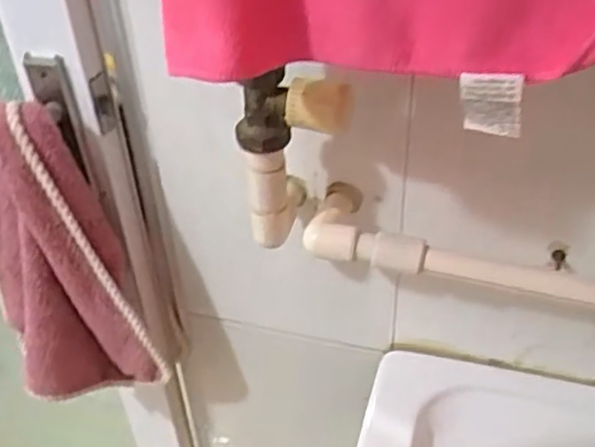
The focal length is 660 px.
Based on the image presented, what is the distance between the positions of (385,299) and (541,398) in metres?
0.18

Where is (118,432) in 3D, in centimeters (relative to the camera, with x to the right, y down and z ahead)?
(-26.6, 31.0, 98.1)

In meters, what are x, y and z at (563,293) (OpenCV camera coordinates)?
(0.216, 0.056, 0.536)

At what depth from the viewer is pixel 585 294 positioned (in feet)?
1.75

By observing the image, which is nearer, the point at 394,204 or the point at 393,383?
the point at 394,204

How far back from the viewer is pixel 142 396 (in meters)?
0.93

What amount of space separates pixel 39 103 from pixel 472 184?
439 mm

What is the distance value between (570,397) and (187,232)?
1.422 feet

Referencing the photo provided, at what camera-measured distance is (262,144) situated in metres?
0.51

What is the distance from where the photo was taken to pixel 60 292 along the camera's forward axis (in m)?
0.67

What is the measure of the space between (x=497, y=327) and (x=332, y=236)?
0.21 m

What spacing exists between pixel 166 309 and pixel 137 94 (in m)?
0.29

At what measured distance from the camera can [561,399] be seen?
0.66m

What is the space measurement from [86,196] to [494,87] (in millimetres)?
434

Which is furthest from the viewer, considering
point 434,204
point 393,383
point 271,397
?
point 271,397

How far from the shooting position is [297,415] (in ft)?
2.83

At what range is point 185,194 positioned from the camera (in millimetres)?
698

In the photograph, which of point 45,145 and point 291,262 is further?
point 291,262

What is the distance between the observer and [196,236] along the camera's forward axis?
0.73 metres

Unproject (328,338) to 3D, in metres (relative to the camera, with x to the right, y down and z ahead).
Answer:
(0.035, 0.129, 0.747)

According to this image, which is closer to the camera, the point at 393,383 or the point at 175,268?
the point at 393,383

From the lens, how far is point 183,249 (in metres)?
0.75

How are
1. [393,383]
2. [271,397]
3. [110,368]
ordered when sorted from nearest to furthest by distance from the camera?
[393,383], [110,368], [271,397]
